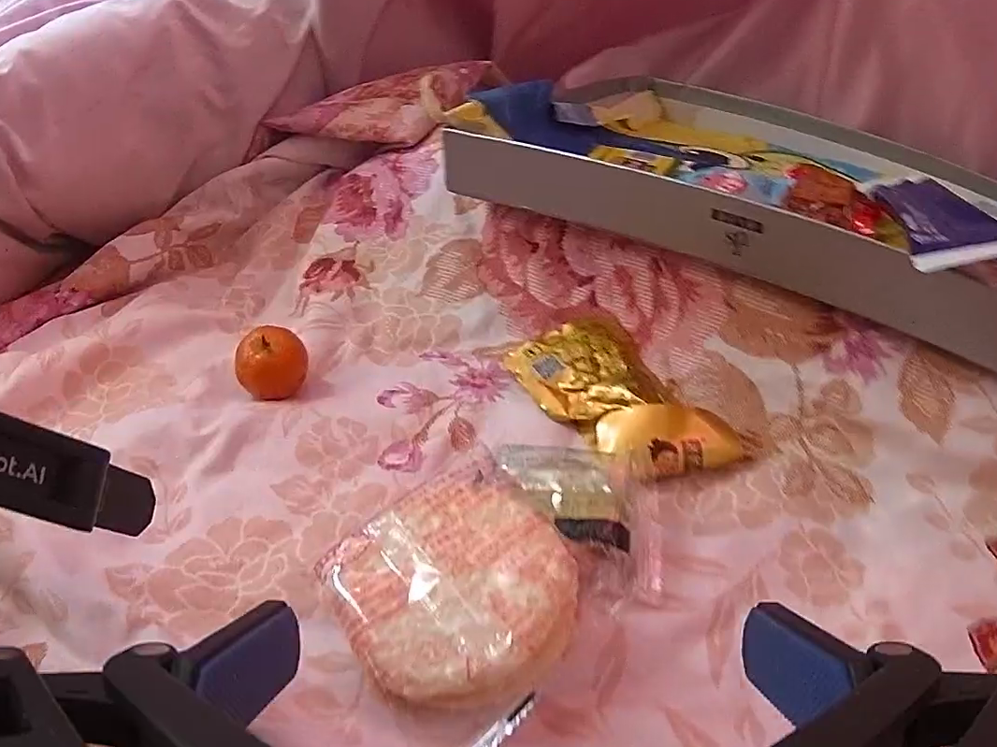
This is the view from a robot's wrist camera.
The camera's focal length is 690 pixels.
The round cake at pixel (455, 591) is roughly 0.07 m across.
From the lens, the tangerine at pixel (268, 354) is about 0.30 m away.
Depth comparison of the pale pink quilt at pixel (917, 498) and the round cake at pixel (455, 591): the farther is the pale pink quilt.
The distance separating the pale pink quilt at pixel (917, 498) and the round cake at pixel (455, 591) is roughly 0.20 m.
